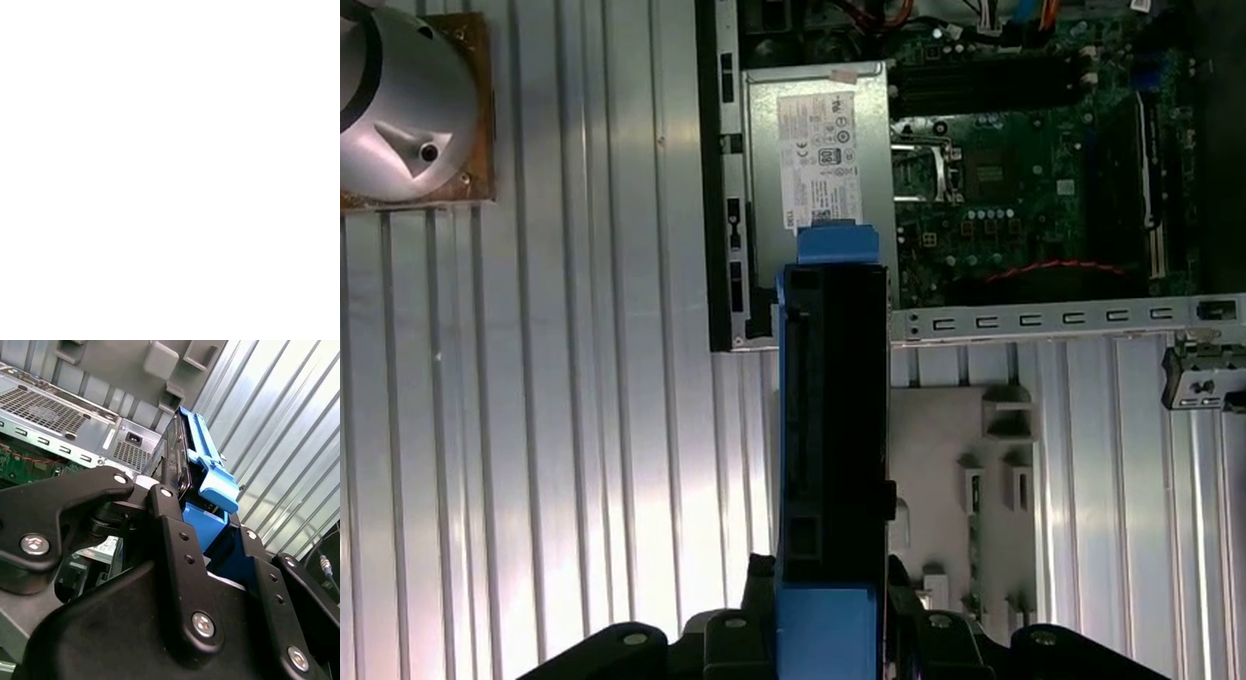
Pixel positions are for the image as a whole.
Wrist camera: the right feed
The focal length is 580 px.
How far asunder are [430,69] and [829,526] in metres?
0.48

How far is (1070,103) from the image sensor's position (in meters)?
0.45

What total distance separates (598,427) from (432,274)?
191 millimetres

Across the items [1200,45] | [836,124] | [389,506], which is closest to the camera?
[836,124]

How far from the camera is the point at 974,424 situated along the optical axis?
1.501 feet

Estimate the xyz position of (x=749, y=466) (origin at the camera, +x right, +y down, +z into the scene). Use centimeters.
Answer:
(-3.5, 10.3, 47.4)

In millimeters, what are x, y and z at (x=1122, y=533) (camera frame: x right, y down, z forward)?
(266, 156, 459)

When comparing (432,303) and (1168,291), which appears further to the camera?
(432,303)

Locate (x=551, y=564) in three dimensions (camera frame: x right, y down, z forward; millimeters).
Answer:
(-203, 188, 482)

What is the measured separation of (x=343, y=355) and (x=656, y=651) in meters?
0.53

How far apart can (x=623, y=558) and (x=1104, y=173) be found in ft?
1.57

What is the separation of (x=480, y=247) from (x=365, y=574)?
0.966 ft

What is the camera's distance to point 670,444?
1.564 ft

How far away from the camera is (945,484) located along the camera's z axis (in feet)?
1.50

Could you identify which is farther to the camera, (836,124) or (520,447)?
(520,447)

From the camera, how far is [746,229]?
30.7cm

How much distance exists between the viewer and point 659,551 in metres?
0.48

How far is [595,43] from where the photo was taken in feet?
1.58

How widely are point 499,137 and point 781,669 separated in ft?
1.63

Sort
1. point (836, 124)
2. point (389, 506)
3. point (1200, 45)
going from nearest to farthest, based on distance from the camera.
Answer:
point (836, 124) → point (1200, 45) → point (389, 506)

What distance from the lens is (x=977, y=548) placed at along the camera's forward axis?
451 mm

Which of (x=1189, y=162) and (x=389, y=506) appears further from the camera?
(x=389, y=506)

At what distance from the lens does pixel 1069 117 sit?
446 mm
